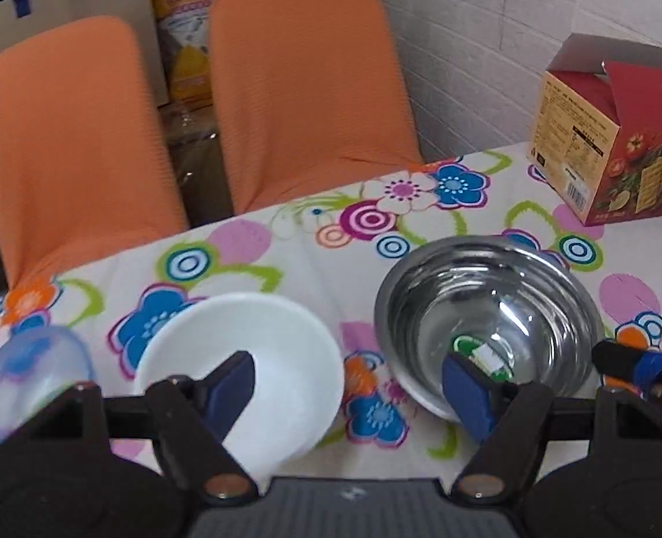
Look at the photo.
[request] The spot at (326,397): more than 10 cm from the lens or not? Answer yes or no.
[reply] Yes
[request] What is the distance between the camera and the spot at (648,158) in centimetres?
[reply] 30
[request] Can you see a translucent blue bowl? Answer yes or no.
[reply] Yes
